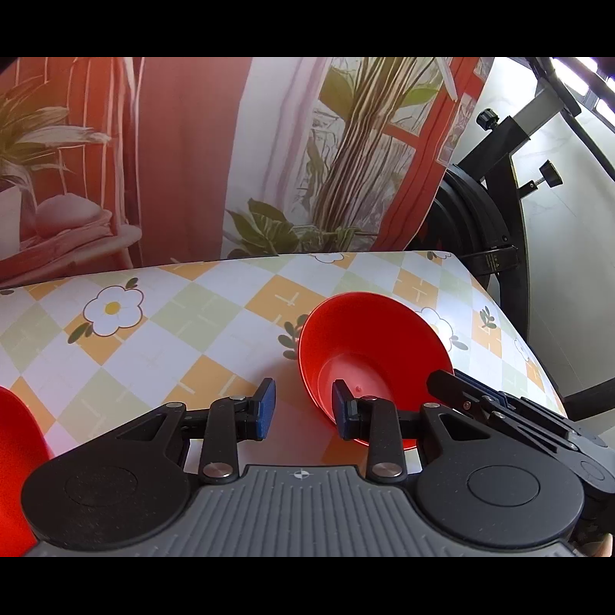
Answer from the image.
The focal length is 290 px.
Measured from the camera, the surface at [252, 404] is 10.4 cm away.
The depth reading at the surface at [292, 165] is 34.3 cm.
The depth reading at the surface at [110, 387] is 16.7 cm.
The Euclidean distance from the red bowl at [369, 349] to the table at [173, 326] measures 15.5 cm.
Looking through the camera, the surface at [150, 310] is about 21.5 cm away.
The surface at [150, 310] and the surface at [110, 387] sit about 7.4 cm from each other.
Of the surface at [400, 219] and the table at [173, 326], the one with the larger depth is the surface at [400, 219].
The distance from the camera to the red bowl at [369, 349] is 21.9 cm.
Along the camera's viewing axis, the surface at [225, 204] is 35.1 cm out.
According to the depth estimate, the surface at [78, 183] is 22.0 cm from the camera.
